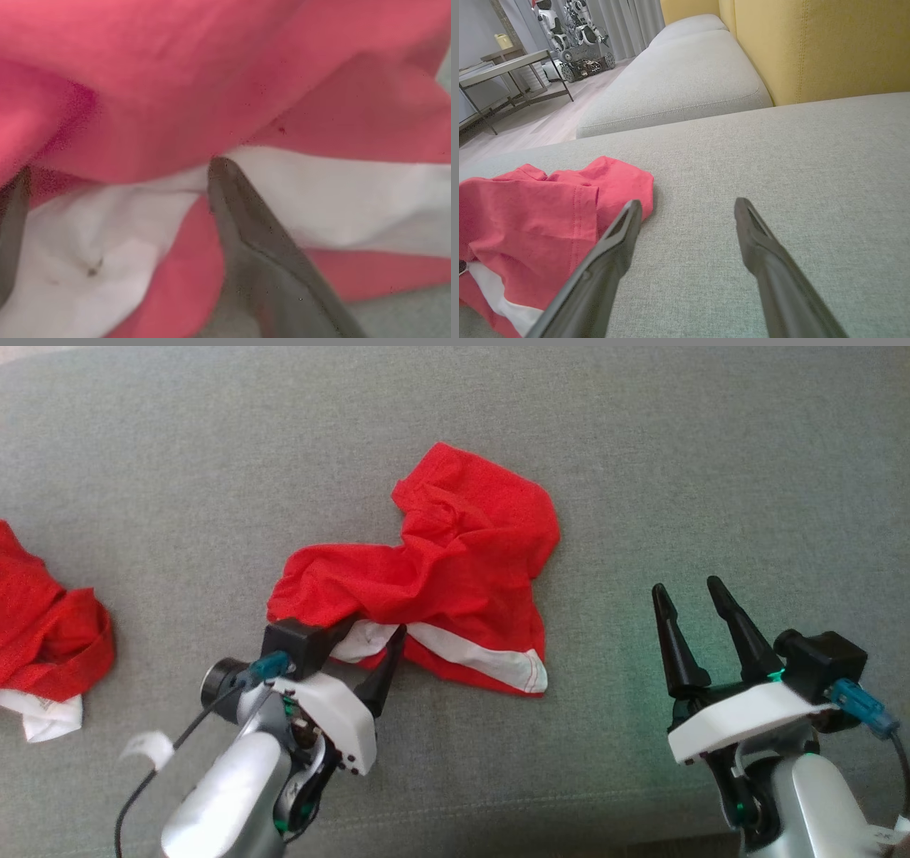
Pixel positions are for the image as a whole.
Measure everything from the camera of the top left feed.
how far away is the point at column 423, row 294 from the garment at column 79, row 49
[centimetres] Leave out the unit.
15.2
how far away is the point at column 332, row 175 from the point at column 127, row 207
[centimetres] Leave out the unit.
5.8
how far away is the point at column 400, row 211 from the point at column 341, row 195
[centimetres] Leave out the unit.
1.8
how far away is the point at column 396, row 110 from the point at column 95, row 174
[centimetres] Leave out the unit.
7.9
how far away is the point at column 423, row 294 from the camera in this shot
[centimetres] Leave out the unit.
17.8
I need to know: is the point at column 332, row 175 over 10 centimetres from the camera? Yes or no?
yes
